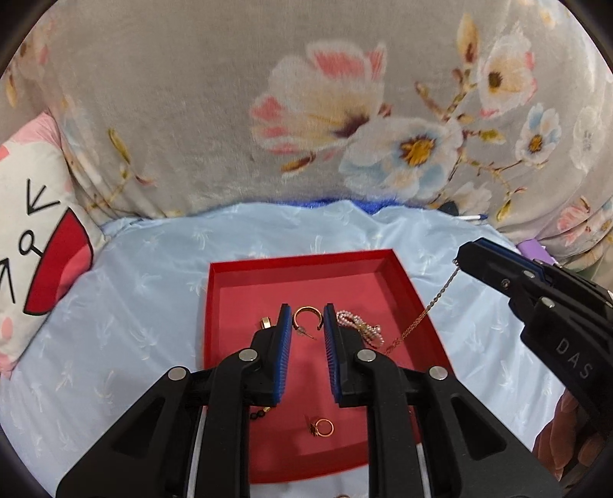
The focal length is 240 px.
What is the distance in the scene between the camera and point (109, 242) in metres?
0.312

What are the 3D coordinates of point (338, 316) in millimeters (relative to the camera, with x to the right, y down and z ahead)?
(39, 84, 283)

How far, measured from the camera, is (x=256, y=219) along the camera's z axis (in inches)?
14.91

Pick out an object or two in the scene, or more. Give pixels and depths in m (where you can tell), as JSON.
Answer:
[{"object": "earring", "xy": [307, 318]}, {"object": "tray", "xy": [230, 291], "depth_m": 0.295}]

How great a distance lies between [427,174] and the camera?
38.1 cm

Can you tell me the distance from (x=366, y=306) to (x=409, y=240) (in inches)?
5.44

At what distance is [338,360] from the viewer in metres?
0.077

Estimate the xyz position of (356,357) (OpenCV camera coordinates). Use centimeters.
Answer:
(1.7, 3.8, 7.6)

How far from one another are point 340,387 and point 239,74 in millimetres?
314

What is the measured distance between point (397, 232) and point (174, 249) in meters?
0.353

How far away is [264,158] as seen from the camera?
33.3 centimetres

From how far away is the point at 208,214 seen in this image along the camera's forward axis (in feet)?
1.270

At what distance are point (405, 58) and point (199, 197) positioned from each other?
384 mm

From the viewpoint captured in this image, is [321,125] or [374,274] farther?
[374,274]

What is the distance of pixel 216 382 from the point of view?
0.204 ft

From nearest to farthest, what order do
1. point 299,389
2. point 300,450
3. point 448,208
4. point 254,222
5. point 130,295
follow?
point 300,450
point 299,389
point 130,295
point 254,222
point 448,208

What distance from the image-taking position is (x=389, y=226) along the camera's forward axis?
361 millimetres

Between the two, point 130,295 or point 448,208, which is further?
point 448,208
